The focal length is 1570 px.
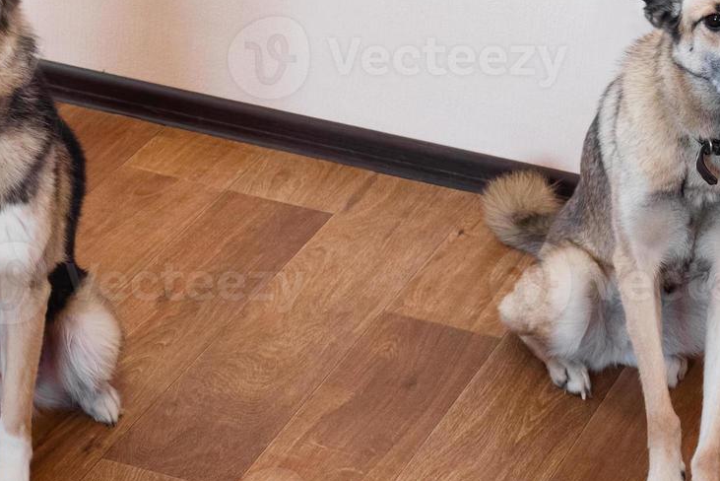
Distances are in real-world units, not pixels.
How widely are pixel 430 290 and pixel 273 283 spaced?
1.19 feet

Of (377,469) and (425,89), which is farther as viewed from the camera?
(425,89)

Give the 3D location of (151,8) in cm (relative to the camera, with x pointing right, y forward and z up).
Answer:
(-55, 417, 61)

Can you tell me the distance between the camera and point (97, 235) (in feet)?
12.4

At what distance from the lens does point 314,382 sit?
129 inches

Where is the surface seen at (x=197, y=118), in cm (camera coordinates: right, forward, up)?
(-44, 426, 33)

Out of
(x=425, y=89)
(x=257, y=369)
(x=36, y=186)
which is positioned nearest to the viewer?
(x=36, y=186)

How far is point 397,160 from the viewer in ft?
13.5

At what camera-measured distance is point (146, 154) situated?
414 centimetres

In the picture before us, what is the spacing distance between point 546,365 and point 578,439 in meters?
0.24

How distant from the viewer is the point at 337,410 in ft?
10.5

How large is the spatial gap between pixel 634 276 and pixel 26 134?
1181 mm

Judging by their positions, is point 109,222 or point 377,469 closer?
point 377,469

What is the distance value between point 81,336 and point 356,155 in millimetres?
1309

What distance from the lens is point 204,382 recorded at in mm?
3266

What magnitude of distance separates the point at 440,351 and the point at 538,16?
92 cm

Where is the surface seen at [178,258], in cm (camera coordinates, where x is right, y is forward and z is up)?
(-43, 370, -4)

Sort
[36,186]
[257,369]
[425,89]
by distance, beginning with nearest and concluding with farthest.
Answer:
[36,186] → [257,369] → [425,89]

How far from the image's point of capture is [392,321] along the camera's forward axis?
350 cm

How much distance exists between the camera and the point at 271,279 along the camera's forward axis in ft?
11.9

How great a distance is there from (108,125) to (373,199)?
79 cm

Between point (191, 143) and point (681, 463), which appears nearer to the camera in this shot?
point (681, 463)

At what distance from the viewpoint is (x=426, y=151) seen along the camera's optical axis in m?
4.07
